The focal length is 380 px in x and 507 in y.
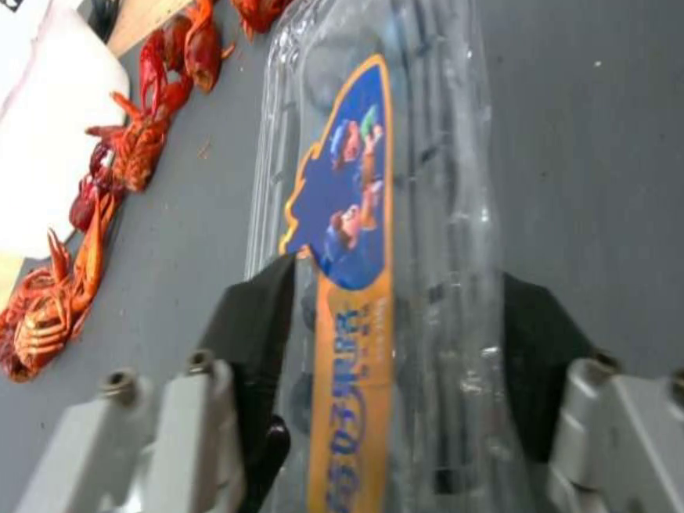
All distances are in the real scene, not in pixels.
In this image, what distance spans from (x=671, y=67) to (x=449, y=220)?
8.2 centimetres

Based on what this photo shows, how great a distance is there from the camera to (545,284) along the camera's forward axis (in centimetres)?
12.7

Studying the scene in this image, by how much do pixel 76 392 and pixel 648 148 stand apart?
1.183ft

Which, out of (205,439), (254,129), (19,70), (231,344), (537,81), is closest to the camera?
(205,439)

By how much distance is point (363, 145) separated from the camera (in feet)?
0.451

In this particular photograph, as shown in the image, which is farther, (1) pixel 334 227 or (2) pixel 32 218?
(2) pixel 32 218

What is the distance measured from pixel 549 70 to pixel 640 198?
5.4 centimetres

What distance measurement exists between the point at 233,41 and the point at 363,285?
25.7 centimetres

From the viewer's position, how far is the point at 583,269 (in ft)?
0.401

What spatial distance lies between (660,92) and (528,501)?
0.110 metres

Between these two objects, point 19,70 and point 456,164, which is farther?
point 19,70

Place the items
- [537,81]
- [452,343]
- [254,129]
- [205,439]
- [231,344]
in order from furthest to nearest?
[254,129]
[537,81]
[452,343]
[231,344]
[205,439]

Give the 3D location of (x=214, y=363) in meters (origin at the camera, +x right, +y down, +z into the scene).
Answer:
(-0.028, 0.018, 0.083)

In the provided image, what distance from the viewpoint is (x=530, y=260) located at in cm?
13.3

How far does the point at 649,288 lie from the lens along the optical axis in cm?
11.1

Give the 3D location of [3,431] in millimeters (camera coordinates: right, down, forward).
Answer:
(-302, 117, 341)

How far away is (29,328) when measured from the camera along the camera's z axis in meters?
0.301

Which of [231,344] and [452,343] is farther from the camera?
[452,343]

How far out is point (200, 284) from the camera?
0.241 m

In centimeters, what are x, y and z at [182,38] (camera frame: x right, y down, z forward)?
(-13.6, -14.0, 32.8)

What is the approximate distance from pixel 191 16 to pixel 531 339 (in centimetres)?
35.3

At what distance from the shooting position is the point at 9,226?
0.346 metres

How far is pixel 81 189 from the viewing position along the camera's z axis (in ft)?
1.127
